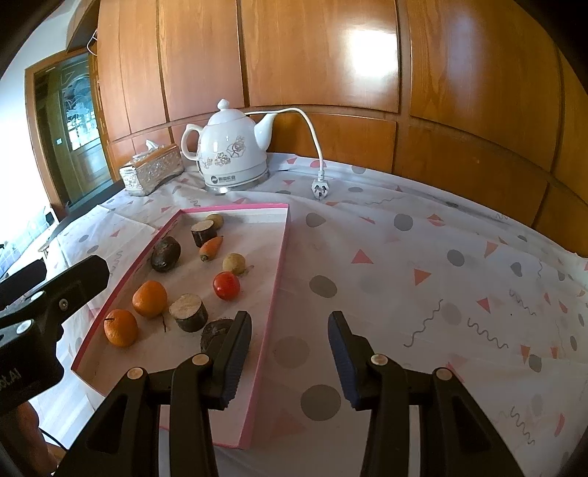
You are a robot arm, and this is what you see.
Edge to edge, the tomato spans three centimetres.
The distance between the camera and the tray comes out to thirty-two centimetres.
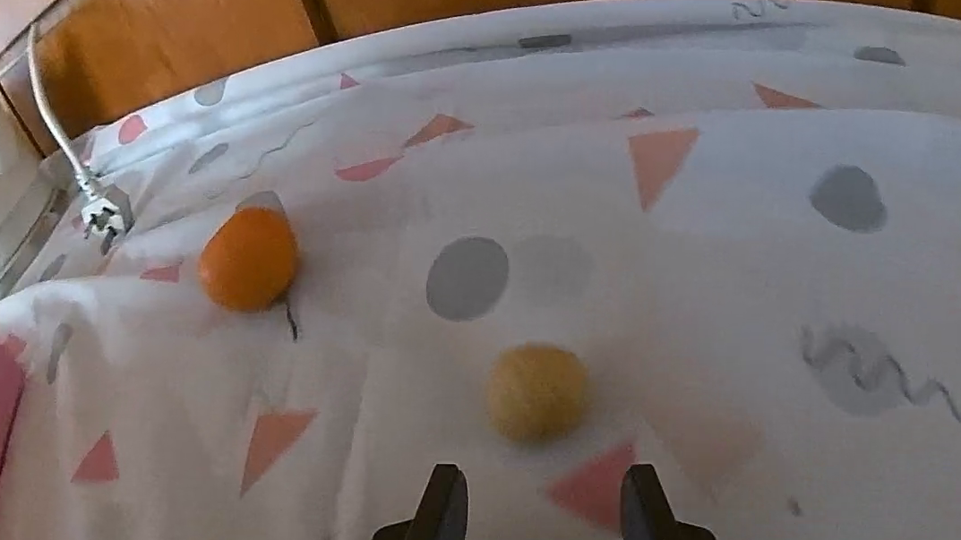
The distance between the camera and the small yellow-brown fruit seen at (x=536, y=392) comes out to thirteen centimetres.
